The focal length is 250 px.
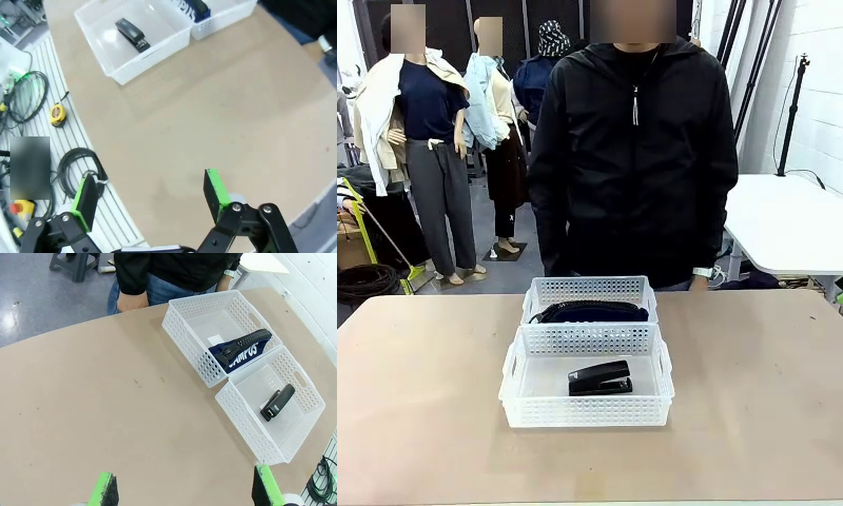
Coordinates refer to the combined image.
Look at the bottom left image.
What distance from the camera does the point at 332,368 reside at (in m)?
0.922

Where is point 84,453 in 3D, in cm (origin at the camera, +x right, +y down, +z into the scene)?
(-13.4, 11.7, 37.7)

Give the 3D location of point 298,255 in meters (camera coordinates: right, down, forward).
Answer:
(1.015, -0.987, 1.660)

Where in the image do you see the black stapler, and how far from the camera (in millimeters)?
(277, 402), 570 millimeters

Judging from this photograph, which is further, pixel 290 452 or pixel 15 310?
pixel 15 310

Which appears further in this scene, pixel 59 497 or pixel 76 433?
pixel 76 433

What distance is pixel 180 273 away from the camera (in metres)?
0.699

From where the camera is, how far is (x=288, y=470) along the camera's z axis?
1.759 ft

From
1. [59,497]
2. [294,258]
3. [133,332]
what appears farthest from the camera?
[294,258]

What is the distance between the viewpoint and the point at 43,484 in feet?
1.068

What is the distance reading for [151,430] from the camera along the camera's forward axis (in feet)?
1.471

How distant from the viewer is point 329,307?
5.380ft

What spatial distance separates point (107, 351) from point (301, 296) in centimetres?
187.3

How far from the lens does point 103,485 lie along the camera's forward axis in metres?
0.113

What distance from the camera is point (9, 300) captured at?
1471 mm

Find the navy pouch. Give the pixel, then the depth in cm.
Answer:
(241, 351), 55.0 cm

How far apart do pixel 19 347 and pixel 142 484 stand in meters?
0.332

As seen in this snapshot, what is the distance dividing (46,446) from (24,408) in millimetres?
74

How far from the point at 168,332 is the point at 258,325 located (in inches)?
11.25
